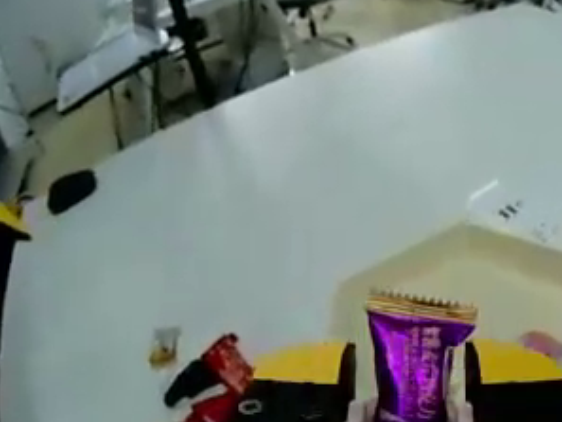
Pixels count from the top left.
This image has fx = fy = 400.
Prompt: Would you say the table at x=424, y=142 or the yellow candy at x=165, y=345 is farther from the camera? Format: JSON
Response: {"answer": "table"}

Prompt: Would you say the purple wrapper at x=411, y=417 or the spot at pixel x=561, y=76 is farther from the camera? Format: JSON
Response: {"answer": "spot at pixel x=561, y=76"}

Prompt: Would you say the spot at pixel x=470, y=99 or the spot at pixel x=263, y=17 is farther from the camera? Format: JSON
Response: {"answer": "spot at pixel x=263, y=17"}

